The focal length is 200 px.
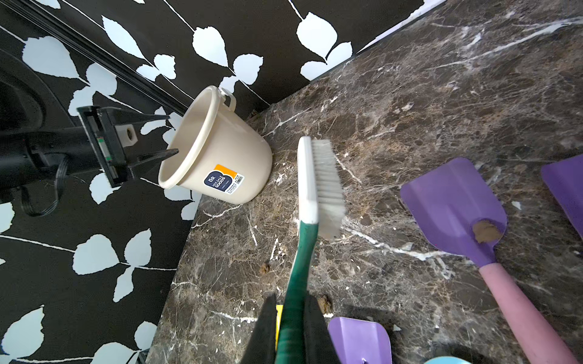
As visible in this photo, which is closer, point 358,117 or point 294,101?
point 358,117

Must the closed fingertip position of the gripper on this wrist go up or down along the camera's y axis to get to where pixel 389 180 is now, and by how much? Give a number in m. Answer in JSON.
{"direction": "up", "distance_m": 0.059}

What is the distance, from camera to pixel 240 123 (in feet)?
1.373

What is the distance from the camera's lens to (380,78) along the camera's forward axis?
1.191 feet

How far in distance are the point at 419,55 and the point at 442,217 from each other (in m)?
0.254

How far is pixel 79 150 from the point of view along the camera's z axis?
0.257 metres

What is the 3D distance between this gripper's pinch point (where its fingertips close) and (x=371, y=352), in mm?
188

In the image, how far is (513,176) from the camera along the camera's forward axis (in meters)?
0.201

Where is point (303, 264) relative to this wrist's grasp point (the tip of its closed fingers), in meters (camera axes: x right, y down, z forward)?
(0.007, -0.013, 0.011)

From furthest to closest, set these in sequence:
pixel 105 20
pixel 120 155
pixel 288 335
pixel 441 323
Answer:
pixel 105 20
pixel 120 155
pixel 441 323
pixel 288 335

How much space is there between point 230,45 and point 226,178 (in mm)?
331

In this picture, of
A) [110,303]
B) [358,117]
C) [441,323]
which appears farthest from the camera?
[110,303]

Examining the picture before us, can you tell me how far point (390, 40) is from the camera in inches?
14.98

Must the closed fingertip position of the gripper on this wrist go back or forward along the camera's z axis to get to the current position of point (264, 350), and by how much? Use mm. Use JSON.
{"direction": "back", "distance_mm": 32}

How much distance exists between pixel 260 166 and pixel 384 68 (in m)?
0.292

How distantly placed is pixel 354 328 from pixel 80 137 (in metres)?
0.398

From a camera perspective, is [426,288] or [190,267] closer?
[426,288]

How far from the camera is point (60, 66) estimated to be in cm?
54.5

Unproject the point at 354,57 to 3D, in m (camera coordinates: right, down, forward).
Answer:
(0.141, -0.260, 0.438)

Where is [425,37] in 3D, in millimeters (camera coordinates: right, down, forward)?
(223, -227, 331)

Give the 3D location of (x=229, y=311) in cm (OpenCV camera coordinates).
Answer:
(-11.8, 23.1, 40.7)

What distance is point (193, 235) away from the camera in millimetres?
642

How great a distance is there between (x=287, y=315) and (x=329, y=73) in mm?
497

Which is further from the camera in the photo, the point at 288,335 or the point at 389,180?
the point at 389,180

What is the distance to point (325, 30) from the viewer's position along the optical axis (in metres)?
0.438

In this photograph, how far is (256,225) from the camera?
0.450 meters

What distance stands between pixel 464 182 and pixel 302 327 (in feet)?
0.759
